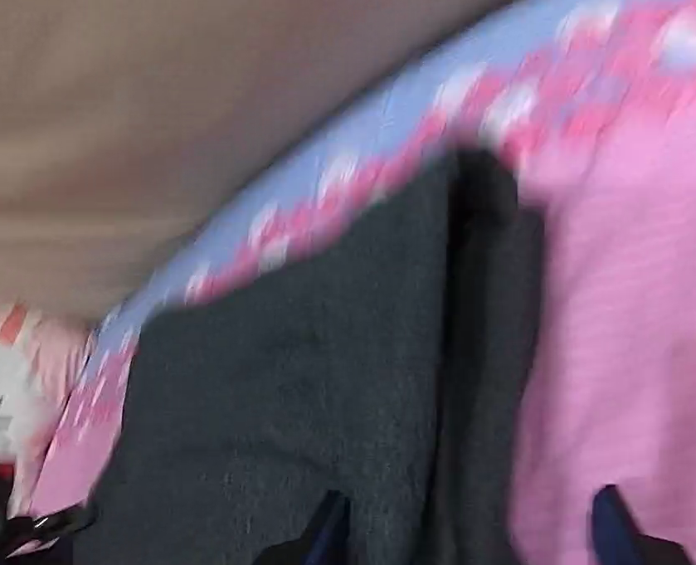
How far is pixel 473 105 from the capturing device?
0.291 metres

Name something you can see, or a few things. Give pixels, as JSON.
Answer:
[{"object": "dark pants", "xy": [340, 405]}]

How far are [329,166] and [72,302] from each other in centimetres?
57.0

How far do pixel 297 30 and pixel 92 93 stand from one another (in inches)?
6.56

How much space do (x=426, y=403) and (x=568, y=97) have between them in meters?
0.179

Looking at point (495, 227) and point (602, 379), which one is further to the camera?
point (495, 227)

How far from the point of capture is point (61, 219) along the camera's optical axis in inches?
20.86

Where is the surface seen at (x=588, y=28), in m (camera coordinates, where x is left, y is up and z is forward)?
(-0.128, 0.156, 0.249)

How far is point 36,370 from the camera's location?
2.482 feet

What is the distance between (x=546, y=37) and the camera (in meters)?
0.275

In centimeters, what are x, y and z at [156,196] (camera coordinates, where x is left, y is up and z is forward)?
(19.9, 9.2, 49.4)

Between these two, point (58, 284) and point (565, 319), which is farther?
point (58, 284)

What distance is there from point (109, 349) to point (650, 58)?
735 mm

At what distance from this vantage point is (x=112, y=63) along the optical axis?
32.2cm

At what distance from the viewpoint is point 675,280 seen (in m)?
0.138

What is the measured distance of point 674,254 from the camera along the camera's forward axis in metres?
0.143

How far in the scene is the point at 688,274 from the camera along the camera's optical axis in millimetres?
136

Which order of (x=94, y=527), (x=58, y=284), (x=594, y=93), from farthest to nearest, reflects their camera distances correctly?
(x=58, y=284), (x=94, y=527), (x=594, y=93)
